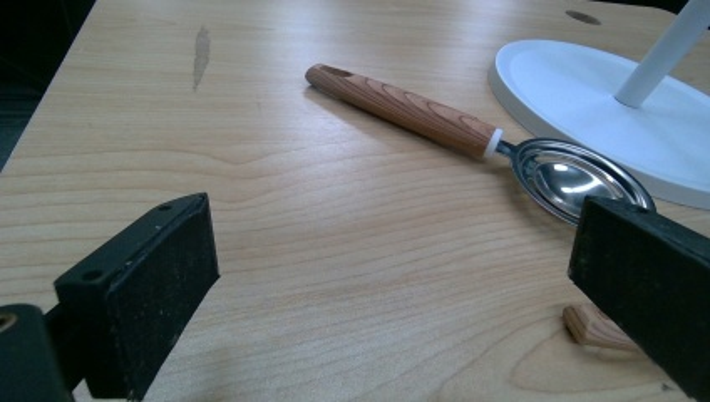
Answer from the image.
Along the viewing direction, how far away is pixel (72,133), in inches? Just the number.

6.6

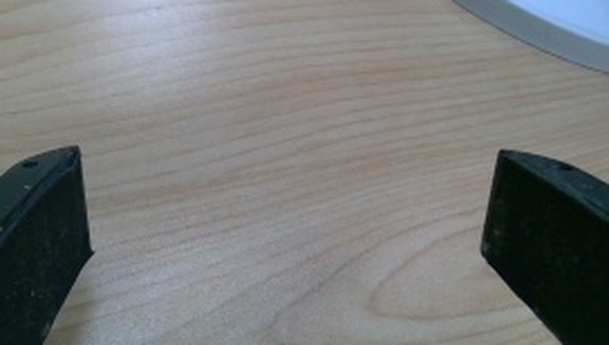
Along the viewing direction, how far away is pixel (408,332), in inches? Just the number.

4.9

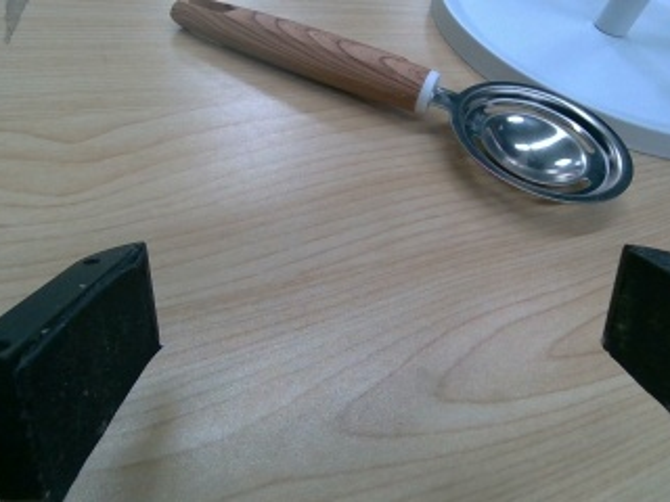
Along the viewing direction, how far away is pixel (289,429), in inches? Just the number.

4.3

